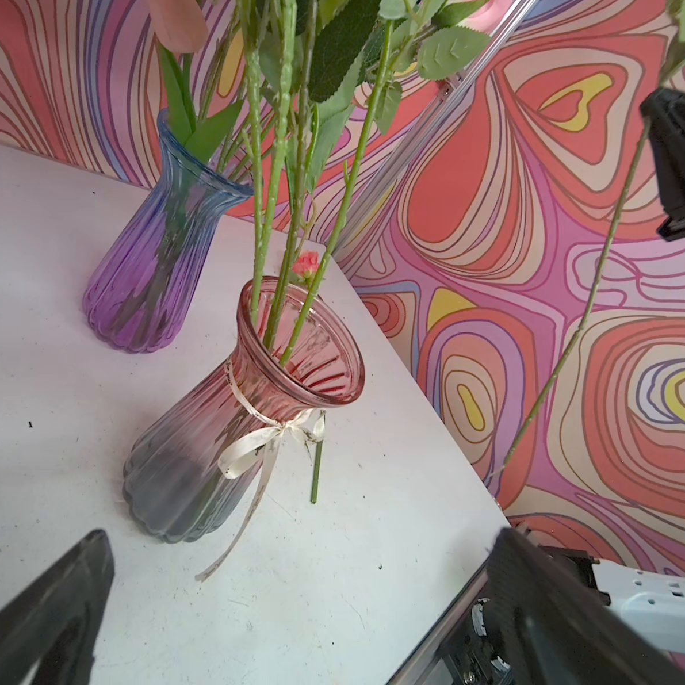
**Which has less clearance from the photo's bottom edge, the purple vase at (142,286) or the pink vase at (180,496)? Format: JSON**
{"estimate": "the pink vase"}

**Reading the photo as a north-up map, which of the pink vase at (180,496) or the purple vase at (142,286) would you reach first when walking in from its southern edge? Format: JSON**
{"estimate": "the pink vase"}

